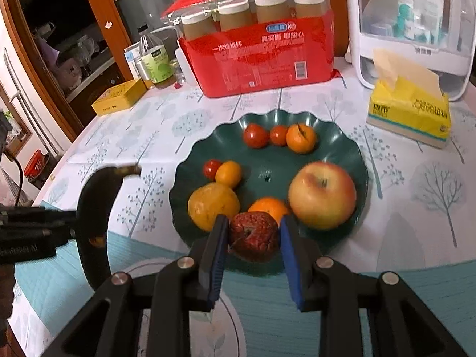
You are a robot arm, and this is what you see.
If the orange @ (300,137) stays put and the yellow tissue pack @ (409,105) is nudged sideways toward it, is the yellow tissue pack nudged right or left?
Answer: left
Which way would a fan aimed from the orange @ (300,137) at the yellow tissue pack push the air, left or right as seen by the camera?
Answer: right
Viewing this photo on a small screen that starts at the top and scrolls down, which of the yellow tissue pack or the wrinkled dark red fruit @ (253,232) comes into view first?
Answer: the yellow tissue pack
